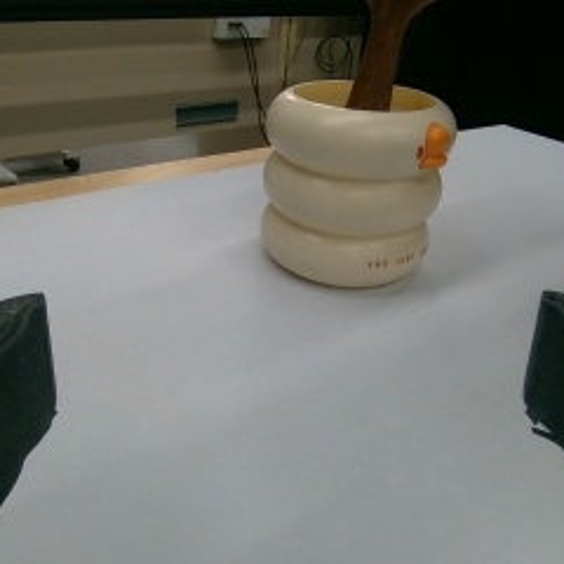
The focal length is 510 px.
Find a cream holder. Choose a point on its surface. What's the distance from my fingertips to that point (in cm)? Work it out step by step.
Where the fingertips would meet: at (276, 316), depth ≈ 11.4 cm
Cream holder: at (351, 177), depth ≈ 25.8 cm
Ahead = object depth - fingertip depth = 25.8 - 11.4 = 14.4 cm
Right of the fingertips ≈ 5.0 cm
Down from the fingertips ≈ -6.1 cm
Total distance = sqrt(ahead^2 + right^2 + down^2) = sqrt(14.4^2 + 5.0^2 + (-6.1)^2) = 16.4 cm
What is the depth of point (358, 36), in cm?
159.3
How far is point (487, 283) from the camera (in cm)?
30.5
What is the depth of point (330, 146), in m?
0.251
